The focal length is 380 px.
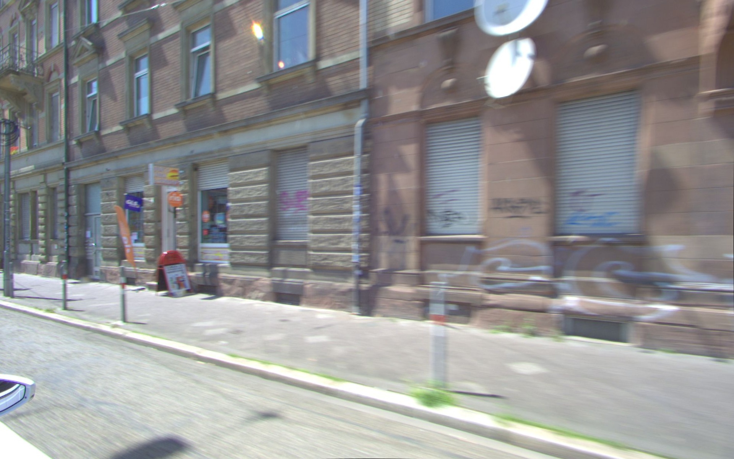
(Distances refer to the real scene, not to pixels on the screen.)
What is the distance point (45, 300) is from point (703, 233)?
12.9 m

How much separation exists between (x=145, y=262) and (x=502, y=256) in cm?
1025

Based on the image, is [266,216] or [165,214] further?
[165,214]

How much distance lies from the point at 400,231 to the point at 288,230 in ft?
9.66

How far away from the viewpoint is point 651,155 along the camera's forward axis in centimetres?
485

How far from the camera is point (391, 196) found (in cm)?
686

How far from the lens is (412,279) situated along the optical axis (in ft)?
21.5

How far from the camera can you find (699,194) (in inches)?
182

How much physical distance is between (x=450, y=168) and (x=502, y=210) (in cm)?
123

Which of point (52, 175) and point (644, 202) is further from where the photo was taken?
point (52, 175)

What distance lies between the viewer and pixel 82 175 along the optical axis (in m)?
13.5

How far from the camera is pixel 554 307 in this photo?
536 cm

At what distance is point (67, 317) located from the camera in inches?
288

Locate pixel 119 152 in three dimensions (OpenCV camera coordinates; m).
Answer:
(-7.75, -2.53, 11.71)

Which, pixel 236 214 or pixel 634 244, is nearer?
pixel 634 244

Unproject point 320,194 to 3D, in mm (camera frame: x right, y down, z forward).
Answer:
(-963, -821, 7677)

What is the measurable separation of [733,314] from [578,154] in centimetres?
262

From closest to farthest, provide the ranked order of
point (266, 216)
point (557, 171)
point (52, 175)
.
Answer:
point (557, 171) < point (266, 216) < point (52, 175)

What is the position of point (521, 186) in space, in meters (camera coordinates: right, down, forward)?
(2.33, -0.73, 5.69)

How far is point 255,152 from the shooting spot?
8.76m

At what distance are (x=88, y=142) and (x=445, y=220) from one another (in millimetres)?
13235

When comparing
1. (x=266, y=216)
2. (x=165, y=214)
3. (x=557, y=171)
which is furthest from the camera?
(x=165, y=214)

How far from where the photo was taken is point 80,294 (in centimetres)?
993
